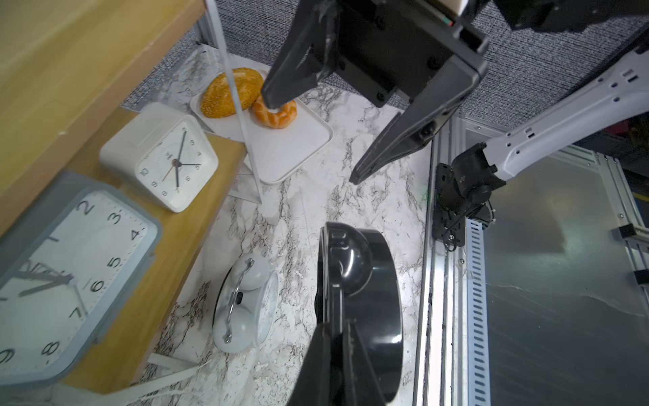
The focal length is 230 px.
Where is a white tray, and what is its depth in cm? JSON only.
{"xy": [298, 147], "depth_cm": 53.7}
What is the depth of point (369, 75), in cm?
16.6
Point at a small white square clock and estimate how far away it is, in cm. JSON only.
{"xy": [169, 161], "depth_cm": 23.3}
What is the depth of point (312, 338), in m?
0.08
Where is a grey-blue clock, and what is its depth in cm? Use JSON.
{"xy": [70, 273], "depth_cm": 18.1}
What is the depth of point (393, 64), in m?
0.15
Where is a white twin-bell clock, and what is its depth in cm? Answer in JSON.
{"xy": [246, 306], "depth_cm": 28.4}
